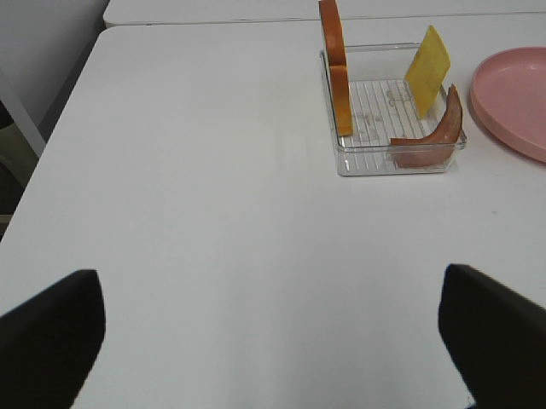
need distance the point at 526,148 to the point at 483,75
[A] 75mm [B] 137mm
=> B
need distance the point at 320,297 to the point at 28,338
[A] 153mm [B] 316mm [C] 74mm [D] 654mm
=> B
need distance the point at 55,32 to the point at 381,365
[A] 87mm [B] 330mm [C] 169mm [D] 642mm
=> D
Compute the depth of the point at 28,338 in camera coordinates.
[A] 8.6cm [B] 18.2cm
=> A
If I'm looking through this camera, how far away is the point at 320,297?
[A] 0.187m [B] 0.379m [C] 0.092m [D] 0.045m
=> B
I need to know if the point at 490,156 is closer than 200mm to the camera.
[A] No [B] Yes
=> A
